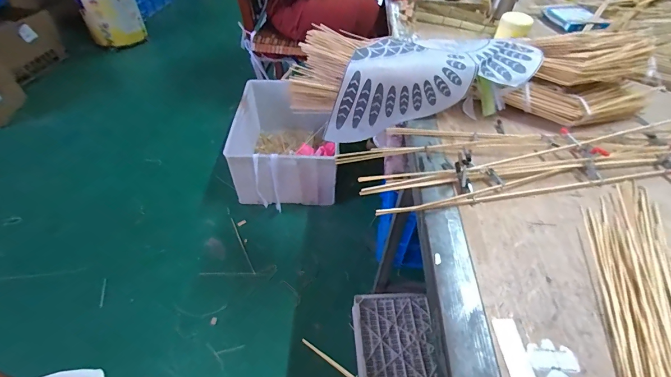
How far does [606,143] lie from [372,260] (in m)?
0.801

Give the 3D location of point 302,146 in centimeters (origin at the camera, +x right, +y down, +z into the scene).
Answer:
(-14.9, -18.4, 145.0)

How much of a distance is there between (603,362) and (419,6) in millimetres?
993

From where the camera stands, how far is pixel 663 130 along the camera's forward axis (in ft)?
2.188

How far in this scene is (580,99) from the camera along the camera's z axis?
646 mm

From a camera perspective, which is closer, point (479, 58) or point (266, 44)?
point (479, 58)

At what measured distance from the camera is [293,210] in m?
1.347

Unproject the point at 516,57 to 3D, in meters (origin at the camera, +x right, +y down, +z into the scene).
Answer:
(0.360, -0.261, 0.653)

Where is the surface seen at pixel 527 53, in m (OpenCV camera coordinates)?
(0.384, -0.270, 0.657)

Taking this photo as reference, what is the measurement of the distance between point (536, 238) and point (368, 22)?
1102mm

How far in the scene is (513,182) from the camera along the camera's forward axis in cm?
55.8

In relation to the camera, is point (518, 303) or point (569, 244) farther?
point (569, 244)

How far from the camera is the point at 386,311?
1014mm

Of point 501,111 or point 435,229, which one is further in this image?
point 501,111

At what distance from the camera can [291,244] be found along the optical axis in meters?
1.272

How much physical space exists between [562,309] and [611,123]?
1.540 feet

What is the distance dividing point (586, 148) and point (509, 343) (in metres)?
0.423

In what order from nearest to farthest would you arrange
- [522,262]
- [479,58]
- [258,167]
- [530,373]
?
[530,373] < [522,262] < [479,58] < [258,167]

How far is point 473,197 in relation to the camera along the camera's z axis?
1.733 ft

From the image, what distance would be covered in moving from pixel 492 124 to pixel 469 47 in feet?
0.541

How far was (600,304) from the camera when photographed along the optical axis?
1.370 ft

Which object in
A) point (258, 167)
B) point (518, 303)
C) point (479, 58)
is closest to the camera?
point (518, 303)

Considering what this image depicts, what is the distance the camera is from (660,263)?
0.456 metres
